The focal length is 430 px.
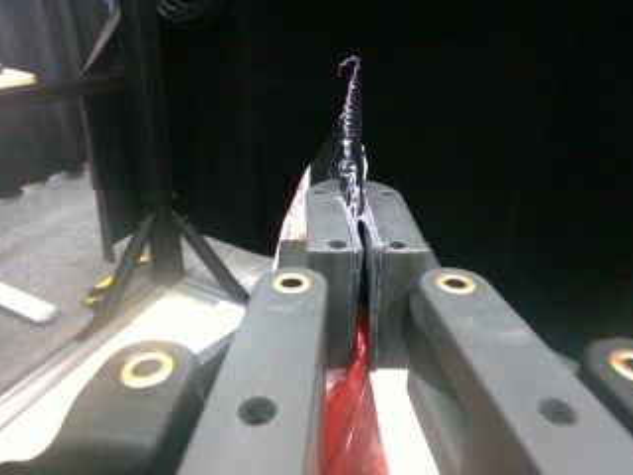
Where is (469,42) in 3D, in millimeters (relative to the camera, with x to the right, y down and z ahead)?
(343, -436, 950)

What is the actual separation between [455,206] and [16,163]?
205.5 cm

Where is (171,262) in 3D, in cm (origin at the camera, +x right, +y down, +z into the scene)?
(-50.7, 8.6, 150.6)

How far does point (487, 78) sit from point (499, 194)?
0.278 meters

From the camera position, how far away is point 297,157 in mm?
1276

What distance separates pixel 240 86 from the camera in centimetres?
126.3

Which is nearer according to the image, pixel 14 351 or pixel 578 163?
pixel 578 163

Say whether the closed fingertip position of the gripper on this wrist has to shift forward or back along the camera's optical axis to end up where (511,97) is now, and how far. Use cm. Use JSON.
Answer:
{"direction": "forward", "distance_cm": 85.0}

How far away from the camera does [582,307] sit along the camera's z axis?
1.075 meters

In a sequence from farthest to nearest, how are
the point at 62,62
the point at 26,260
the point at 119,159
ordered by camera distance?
the point at 62,62 > the point at 26,260 > the point at 119,159

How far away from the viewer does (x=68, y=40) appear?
7.249 ft

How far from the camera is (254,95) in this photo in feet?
4.129

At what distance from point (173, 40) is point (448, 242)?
99.9cm

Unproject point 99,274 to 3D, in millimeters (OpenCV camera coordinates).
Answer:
(-823, 139, 1639)

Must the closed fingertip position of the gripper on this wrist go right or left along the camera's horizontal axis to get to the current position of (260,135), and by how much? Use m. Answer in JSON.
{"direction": "left", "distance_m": 0.177}

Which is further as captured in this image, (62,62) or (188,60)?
(62,62)

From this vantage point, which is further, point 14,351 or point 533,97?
point 14,351

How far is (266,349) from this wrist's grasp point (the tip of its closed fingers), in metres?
0.053

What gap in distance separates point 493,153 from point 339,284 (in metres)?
1.042

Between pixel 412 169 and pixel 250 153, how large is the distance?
515mm

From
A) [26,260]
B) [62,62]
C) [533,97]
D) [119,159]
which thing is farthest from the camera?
[62,62]

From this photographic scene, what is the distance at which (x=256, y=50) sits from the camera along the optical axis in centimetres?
120.1

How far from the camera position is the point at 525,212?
3.418 ft

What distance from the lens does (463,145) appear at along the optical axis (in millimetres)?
1041

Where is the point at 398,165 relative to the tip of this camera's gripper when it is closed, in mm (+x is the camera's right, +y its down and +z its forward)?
(210, -186, 1022)

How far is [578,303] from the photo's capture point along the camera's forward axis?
1075 millimetres

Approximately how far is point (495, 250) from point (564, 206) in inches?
7.62
